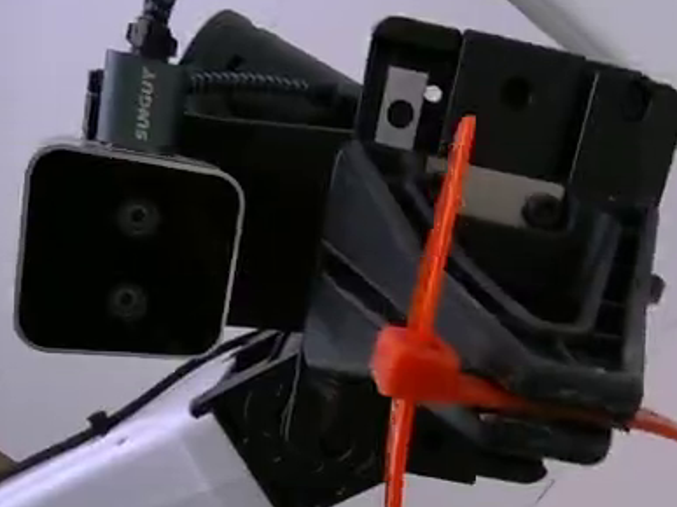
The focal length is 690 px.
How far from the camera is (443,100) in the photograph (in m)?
0.155

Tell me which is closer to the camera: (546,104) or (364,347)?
(364,347)

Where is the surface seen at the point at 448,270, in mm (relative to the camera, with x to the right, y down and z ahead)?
(16, 3, 99)

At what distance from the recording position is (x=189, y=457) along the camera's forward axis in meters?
0.244

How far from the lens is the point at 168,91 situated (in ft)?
0.491

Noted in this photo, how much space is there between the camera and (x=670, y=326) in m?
0.811

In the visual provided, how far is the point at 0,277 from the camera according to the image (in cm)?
79.4

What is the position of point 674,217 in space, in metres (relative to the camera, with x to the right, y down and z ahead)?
(0.409, -0.044, 0.810)

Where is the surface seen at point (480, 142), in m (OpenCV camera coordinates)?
(0.031, -0.024, 0.152)

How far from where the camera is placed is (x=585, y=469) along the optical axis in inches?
30.26

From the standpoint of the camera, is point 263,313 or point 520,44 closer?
point 520,44

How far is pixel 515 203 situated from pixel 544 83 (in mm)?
31

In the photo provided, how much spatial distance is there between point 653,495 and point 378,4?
598mm

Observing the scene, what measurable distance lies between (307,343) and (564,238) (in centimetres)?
5.7

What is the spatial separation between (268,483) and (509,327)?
17.7 cm

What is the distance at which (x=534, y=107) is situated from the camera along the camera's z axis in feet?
0.490

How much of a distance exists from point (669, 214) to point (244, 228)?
2.533 ft

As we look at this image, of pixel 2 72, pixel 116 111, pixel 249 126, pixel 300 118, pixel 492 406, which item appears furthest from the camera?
pixel 2 72

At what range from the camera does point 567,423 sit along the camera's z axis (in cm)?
7.5

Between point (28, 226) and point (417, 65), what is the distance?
0.087 metres

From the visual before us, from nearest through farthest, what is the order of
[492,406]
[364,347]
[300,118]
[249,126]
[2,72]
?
[492,406] < [364,347] < [249,126] < [300,118] < [2,72]

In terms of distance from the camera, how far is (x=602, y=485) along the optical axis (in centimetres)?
71.6

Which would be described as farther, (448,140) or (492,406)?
(448,140)
